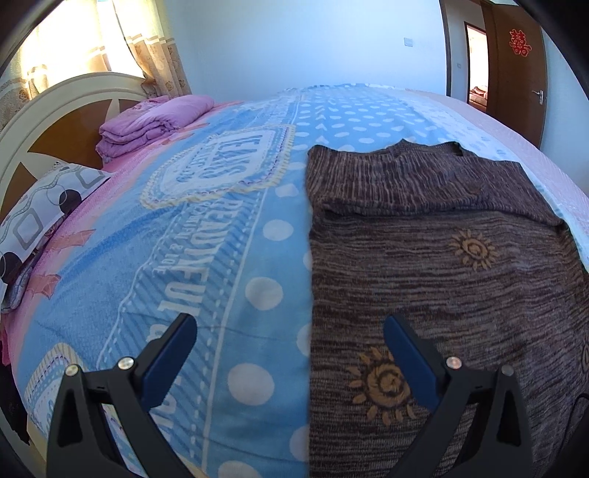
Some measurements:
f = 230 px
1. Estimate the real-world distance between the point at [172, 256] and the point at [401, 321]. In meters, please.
Around 0.218m.
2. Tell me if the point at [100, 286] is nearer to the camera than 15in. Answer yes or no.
Yes.
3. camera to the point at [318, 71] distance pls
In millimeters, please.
Around 1526mm.
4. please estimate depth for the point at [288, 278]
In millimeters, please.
Around 180mm.
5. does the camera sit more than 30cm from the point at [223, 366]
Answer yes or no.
No.
